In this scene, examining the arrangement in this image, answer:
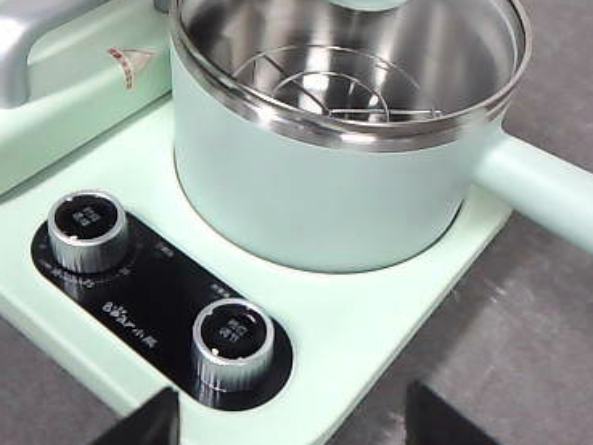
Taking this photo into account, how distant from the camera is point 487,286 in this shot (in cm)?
41.4

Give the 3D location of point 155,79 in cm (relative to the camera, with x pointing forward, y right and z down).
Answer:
(38.6, -7.5, -7.6)

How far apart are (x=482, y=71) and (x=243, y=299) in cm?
15.2

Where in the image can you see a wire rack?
(341,85)

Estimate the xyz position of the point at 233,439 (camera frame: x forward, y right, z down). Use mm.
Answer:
(279, -24, 84)

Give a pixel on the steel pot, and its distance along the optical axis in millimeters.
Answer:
(328, 174), 288 millimeters

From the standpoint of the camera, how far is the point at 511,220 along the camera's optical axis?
450 millimetres

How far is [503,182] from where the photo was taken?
31.4 cm

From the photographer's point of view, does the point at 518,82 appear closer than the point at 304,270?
Yes

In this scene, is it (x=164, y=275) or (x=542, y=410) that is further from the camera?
(x=542, y=410)

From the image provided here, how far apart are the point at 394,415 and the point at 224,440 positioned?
4.26 inches

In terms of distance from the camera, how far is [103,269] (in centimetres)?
31.8

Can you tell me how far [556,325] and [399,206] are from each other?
15.2 cm

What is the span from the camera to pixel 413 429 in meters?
0.11

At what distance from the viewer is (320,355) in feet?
1.01

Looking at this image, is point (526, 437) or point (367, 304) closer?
point (367, 304)

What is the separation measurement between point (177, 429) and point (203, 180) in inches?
8.60

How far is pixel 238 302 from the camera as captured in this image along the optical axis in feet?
0.98

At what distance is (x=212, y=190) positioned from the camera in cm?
32.8
